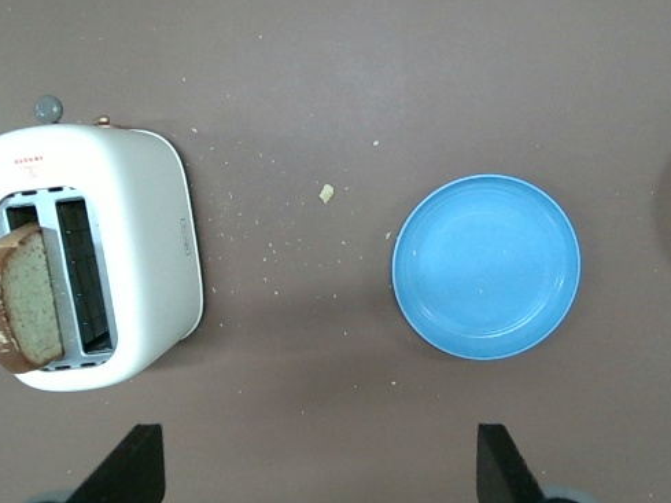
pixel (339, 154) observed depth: 0.57 m.
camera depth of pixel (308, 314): 0.60 m.
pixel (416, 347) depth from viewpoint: 0.60 m.
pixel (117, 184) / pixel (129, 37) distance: 0.22 m.
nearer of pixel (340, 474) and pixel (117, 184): Pixel (117, 184).
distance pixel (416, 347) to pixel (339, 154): 0.23 m.
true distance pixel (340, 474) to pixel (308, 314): 0.20 m.
